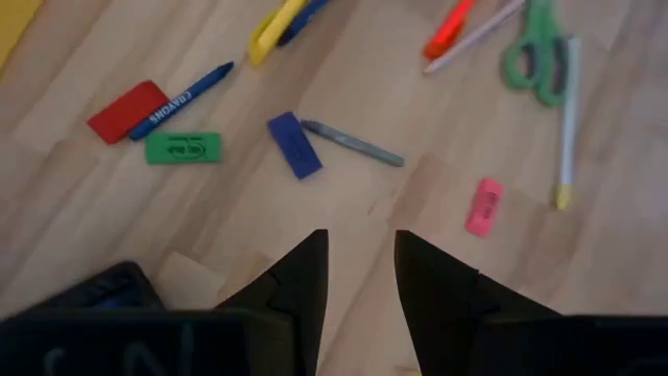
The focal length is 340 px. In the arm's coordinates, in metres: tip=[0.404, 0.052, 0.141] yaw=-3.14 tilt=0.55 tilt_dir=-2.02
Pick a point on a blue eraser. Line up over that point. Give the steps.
Blue eraser: at (294, 145)
Spot straight below the gripper: (298, 244)
Offset right in the picture ≈ -0.005 m
Offset up in the picture ≈ 0.073 m
Picture right, in the arm's axes = (cos(yaw), sin(yaw)) = (cos(-3.14), sin(-3.14)) = (-1.000, -0.002)
Picture up, in the arm's axes = (-sin(yaw), cos(yaw)) = (0.002, -1.000)
Move = offset right · picture right + offset up · picture up = -0.005 · (-1.000, -0.002) + 0.073 · (0.002, -1.000) = (0.005, -0.073) m
New position = tip + move = (0.404, 0.052) + (0.005, -0.073) = (0.409, -0.021) m
Length of the move = √(0.005² + (-0.073)²) = 0.073 m
Lined up before the move (within 0.02 m)? 0.073 ≥ 0.02, so no
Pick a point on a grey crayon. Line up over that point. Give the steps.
Grey crayon: at (353, 145)
Spot straight below the gripper: (298, 244)
Offset right in the picture ≈ 0.041 m
Offset up in the picture ≈ 0.077 m
Picture right, in the arm's axes = (cos(yaw), sin(yaw)) = (cos(-3.14), sin(-3.14)) = (-1.000, -0.002)
Picture up, in the arm's axes = (-sin(yaw), cos(yaw)) = (0.002, -1.000)
Move = offset right · picture right + offset up · picture up = 0.041 · (-1.000, -0.002) + 0.077 · (0.002, -1.000) = (-0.041, -0.077) m
New position = tip + move = (0.404, 0.052) + (-0.041, -0.077) = (0.363, -0.025) m
Length of the move = √((-0.041)² + (-0.077)²) = 0.087 m
Lined up before the move (within 0.02 m)? 0.087 ≥ 0.02, so no
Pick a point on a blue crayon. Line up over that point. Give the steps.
Blue crayon: at (182, 100)
Spot straight below the gripper: (298, 244)
Offset right in the picture ≈ -0.084 m
Offset up in the picture ≈ 0.099 m
Picture right, in the arm's axes = (cos(yaw), sin(yaw)) = (cos(-3.14), sin(-3.14)) = (-1.000, -0.002)
Picture up, in the arm's axes = (-sin(yaw), cos(yaw)) = (0.002, -1.000)
Move = offset right · picture right + offset up · picture up = -0.084 · (-1.000, -0.002) + 0.099 · (0.002, -1.000) = (0.084, -0.099) m
New position = tip + move = (0.404, 0.052) + (0.084, -0.099) = (0.488, -0.047) m
Length of the move = √(0.084² + (-0.099)²) = 0.130 m
Lined up before the move (within 0.02 m)? 0.130 ≥ 0.02, so no
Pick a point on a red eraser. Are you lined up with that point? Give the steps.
Red eraser: at (126, 111)
Spot straight below the gripper: (298, 244)
Offset right in the picture ≈ -0.118 m
Offset up in the picture ≈ 0.088 m
Picture right, in the arm's axes = (cos(yaw), sin(yaw)) = (cos(-3.14), sin(-3.14)) = (-1.000, -0.002)
Picture up, in the arm's axes = (-sin(yaw), cos(yaw)) = (0.002, -1.000)
Move = offset right · picture right + offset up · picture up = -0.118 · (-1.000, -0.002) + 0.088 · (0.002, -1.000) = (0.118, -0.088) m
New position = tip + move = (0.404, 0.052) + (0.118, -0.088) = (0.522, -0.036) m
Length of the move = √(0.118² + (-0.088)²) = 0.147 m
Lined up (within 0.02 m)? 0.147 ≥ 0.02, so no
